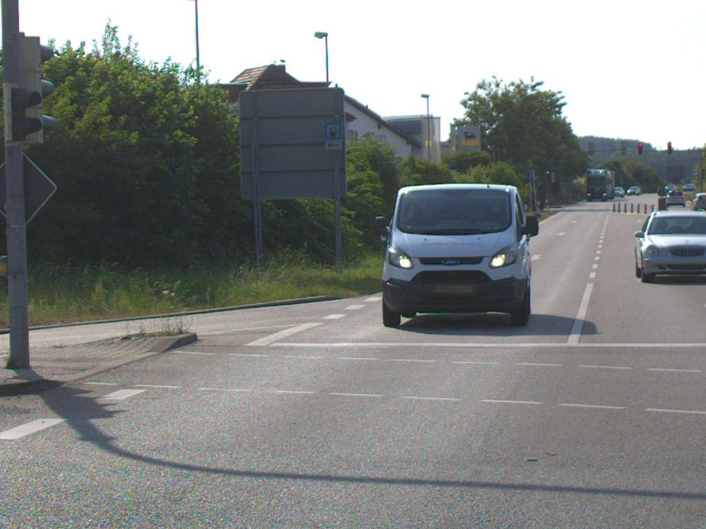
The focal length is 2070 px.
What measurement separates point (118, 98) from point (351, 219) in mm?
13149

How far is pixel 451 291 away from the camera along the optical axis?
27.6m

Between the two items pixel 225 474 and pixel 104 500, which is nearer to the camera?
pixel 104 500

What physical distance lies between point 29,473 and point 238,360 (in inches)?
373

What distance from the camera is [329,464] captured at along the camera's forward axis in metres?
12.8

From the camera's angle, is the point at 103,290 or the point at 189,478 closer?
the point at 189,478

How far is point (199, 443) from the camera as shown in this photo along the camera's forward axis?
45.7ft

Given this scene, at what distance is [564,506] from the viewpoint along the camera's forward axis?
1094cm

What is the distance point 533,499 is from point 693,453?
2472 mm

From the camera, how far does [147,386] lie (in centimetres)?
1872

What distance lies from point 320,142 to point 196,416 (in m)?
32.5

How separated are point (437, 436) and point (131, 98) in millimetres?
31421

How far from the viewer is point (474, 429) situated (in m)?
14.8

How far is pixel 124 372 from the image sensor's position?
20466 millimetres

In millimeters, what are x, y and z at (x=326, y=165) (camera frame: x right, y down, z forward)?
(-601, -2274, 48134)

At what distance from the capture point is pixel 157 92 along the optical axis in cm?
4518

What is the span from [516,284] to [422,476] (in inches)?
607

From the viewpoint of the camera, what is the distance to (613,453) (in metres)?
13.3

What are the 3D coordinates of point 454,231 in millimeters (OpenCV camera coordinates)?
(1368, -435, 28011)

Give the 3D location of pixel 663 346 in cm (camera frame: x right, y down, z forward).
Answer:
(355, 93, 2378)

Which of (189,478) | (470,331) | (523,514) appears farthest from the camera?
(470,331)

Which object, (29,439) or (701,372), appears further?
(701,372)

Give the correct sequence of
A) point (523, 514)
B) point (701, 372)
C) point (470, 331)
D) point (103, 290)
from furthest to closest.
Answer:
point (103, 290), point (470, 331), point (701, 372), point (523, 514)
